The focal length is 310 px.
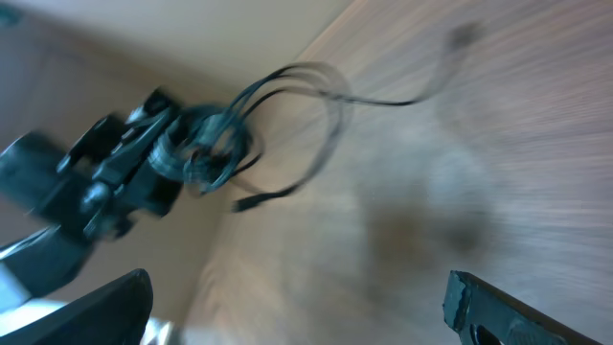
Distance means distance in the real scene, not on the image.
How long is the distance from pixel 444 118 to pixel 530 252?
0.424ft

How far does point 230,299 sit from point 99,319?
1.975 ft

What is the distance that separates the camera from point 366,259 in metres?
0.296

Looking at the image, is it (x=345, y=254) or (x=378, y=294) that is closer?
(x=378, y=294)

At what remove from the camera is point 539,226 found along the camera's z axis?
0.173 meters

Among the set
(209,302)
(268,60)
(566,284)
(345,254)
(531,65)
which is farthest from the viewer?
(268,60)

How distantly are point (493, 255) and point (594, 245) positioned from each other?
0.050 metres

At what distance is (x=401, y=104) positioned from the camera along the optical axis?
1.067 feet

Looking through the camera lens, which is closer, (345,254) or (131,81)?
(345,254)

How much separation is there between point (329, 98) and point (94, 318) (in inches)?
18.50

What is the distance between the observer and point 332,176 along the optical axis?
40.8cm

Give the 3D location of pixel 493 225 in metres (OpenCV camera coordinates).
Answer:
(0.121, 0.034, 0.196)

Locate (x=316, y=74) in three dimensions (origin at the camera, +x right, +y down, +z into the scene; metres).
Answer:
(0.026, -0.189, 0.601)

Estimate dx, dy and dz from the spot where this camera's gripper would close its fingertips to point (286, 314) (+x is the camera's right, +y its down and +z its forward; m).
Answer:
(-0.021, 0.148, 0.302)

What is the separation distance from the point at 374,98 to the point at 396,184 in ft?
0.441

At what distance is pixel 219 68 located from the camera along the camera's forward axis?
36.77 inches

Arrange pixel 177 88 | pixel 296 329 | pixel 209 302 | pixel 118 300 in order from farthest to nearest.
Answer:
pixel 177 88, pixel 209 302, pixel 296 329, pixel 118 300

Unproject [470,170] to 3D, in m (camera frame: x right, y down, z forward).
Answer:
(0.122, -0.001, 0.225)

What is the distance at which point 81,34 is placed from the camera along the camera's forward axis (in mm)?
914

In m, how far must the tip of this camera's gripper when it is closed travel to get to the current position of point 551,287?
0.146

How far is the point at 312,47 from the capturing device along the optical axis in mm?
681

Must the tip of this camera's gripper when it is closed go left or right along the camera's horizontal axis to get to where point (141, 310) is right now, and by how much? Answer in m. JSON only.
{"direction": "left", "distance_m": 0.046}

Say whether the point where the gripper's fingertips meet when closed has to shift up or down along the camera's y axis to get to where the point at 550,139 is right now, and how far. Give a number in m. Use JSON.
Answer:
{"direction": "up", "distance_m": 0.054}

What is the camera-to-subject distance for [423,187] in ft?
0.854

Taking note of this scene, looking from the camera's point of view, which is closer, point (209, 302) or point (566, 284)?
point (566, 284)

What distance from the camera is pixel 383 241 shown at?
0.925 feet

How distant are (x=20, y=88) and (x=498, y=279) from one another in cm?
116.6
